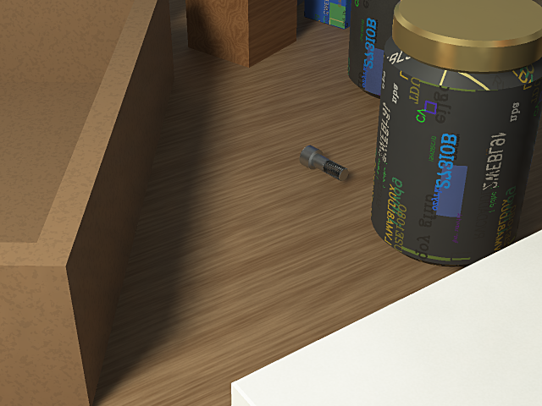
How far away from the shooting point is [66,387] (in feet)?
1.117

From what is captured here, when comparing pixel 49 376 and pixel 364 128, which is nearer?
pixel 49 376

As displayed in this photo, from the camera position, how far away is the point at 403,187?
1.330 feet

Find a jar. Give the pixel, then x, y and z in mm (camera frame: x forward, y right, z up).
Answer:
(456, 127), at (375, 80, 33)

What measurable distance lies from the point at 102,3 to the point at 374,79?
0.181m

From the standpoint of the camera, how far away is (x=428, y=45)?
14.35 inches

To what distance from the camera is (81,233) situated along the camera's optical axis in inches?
12.97

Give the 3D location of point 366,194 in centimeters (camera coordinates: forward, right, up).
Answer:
(47.7, 5.2, 0.4)

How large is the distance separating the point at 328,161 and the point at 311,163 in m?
0.011

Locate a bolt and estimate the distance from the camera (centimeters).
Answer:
(322, 162), 48.8 centimeters

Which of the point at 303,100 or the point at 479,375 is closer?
the point at 479,375

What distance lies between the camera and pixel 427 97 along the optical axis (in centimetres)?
37.3

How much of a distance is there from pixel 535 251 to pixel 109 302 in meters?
0.187

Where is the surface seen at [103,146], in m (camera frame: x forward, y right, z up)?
(0.373, -0.072, 0.024)

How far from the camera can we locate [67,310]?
318 millimetres

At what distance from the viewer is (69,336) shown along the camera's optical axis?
0.325 metres

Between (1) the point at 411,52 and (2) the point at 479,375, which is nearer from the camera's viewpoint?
(2) the point at 479,375

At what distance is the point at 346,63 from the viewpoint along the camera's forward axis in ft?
2.015

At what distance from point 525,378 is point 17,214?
298 mm
